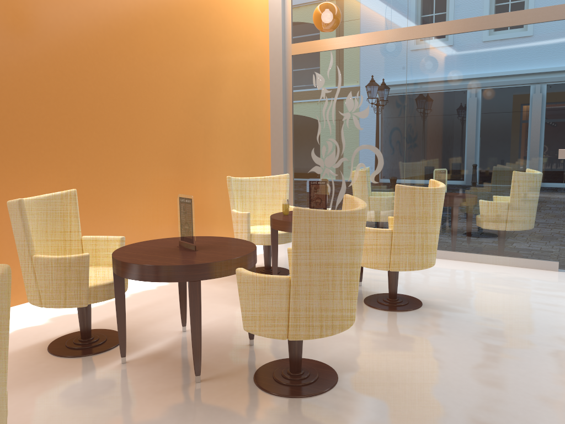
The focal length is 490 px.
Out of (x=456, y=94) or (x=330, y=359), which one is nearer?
(x=330, y=359)

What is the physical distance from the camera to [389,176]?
5888 mm

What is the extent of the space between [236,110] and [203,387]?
157 inches

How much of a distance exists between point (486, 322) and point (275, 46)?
442cm

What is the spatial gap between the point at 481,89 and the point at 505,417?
151 inches

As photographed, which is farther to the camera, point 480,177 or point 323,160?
point 323,160

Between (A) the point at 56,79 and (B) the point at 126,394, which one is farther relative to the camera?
(A) the point at 56,79

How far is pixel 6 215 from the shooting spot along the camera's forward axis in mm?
3710

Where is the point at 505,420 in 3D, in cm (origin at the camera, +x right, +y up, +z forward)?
(105, -98, 231)

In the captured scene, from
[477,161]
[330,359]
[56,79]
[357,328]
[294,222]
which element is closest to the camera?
[294,222]

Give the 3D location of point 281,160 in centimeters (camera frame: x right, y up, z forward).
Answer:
(-1, 69, 658)

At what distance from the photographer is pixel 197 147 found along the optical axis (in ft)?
17.8

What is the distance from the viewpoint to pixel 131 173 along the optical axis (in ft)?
15.4

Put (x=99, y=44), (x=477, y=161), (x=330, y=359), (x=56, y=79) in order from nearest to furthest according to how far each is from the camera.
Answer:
(x=330, y=359)
(x=56, y=79)
(x=99, y=44)
(x=477, y=161)

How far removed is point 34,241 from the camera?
3253 millimetres

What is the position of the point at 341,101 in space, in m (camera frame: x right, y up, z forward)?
(0.73, 1.38, 6.12)

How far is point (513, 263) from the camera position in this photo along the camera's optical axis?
5247 millimetres

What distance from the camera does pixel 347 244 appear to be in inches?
94.4

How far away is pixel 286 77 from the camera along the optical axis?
21.3 ft

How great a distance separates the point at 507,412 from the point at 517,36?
4017 millimetres

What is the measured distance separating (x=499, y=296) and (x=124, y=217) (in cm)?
346

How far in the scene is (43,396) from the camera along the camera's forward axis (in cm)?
259

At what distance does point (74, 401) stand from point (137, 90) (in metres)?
3.05
